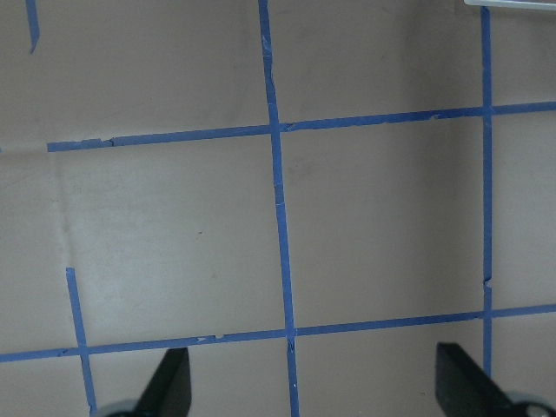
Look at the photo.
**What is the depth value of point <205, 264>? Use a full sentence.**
From the lens, point <205, 264> is about 47.0 centimetres away.

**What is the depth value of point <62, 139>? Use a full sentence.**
From the lens, point <62, 139> is about 44.4 centimetres away.

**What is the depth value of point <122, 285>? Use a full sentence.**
From the lens, point <122, 285> is about 47.0 centimetres away.

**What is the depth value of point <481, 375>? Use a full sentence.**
From the lens, point <481, 375> is about 11.9 centimetres away.

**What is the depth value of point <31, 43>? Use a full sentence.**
From the lens, point <31, 43> is about 42.8 centimetres away.

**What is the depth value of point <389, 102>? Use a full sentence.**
From the lens, point <389, 102> is about 44.7 centimetres away.

